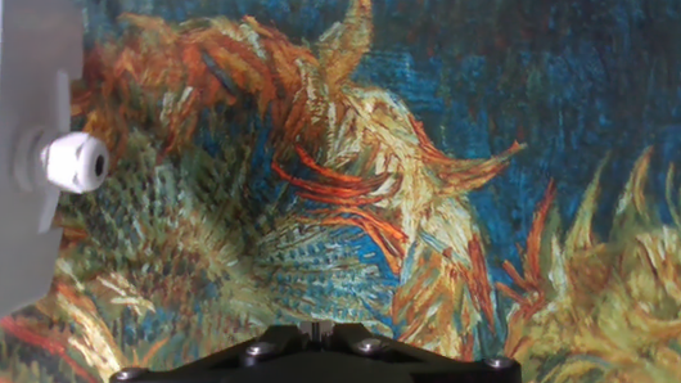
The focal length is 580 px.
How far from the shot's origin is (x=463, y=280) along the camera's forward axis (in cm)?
42.7

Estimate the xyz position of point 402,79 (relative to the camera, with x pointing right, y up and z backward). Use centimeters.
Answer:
(4.5, 8.2, -42.1)

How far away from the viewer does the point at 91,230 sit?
41.7 cm

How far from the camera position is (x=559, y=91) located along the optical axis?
1.389 feet

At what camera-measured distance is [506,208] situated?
1.397ft

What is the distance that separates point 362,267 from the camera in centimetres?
42.4

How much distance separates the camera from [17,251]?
0.276m

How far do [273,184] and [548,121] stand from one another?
0.671 ft

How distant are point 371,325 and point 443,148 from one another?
0.139 meters

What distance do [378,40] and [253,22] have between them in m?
0.091

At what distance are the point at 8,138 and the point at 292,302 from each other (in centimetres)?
23.1

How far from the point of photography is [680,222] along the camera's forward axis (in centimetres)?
43.0

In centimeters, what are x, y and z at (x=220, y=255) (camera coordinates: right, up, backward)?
(-8.7, -4.6, -42.0)

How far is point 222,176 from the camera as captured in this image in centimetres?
41.8

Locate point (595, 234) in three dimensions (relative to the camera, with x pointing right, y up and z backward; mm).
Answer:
(185, -31, -429)

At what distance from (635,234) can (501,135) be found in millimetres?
120

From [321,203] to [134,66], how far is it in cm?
16.7

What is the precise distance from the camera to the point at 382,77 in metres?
0.420
